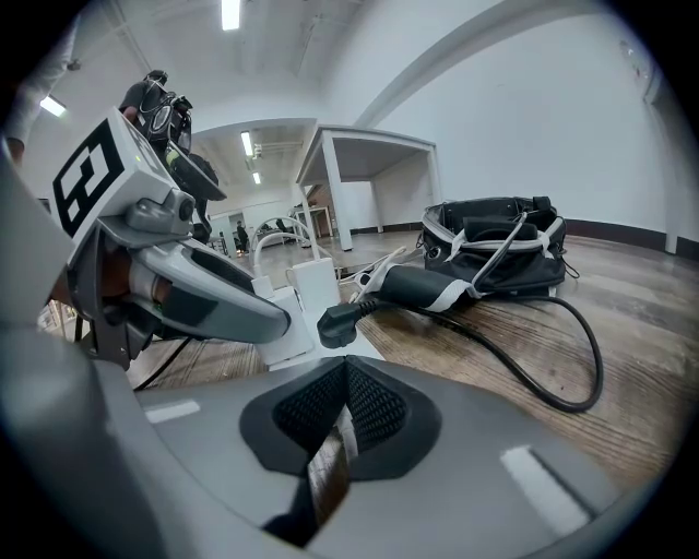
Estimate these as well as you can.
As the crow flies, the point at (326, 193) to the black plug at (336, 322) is 4.068 meters.
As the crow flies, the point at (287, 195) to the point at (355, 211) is 4.313 meters.
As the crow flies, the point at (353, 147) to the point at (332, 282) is 1.204 meters.
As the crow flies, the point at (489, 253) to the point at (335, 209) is 0.877 meters.
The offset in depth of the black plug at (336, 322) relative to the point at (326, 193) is -3.494 meters.
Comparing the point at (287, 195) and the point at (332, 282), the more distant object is the point at (287, 195).
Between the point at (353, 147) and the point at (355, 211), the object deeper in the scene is the point at (355, 211).
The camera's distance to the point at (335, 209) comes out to 0.923 meters.
